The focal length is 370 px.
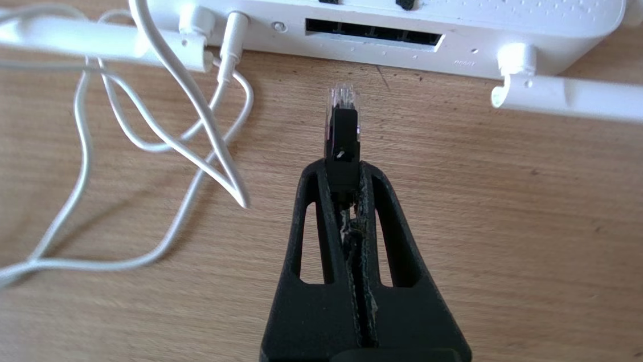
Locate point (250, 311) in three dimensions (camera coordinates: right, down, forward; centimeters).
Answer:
(-2.8, 5.1, 14.3)

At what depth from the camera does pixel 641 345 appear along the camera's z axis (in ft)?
0.466

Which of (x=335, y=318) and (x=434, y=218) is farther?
(x=434, y=218)

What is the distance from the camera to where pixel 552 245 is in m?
0.154

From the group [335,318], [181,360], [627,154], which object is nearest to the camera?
[335,318]

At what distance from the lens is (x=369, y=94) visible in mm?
171

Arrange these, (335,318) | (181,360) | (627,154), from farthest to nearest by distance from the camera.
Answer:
(627,154)
(181,360)
(335,318)

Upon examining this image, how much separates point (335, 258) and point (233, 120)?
0.099 m

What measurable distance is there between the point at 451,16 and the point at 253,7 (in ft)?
0.250

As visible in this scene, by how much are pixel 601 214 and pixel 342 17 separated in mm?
135

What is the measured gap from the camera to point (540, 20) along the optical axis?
0.142 meters

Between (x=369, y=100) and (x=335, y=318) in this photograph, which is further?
(x=369, y=100)

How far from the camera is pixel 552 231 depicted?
15.6cm

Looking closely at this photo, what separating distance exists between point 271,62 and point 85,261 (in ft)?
0.387

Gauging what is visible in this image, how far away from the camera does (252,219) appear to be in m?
0.154

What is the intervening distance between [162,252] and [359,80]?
115mm

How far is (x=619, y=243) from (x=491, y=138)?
6.6cm

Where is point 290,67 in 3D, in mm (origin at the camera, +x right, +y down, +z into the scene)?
(-15, -53, 174)

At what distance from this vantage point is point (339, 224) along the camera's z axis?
105 millimetres

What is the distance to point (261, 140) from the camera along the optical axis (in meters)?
0.164

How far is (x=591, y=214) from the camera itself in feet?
0.517

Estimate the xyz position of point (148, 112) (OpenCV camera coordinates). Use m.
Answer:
(-0.072, -0.029, 0.151)

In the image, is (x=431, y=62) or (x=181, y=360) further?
(x=431, y=62)
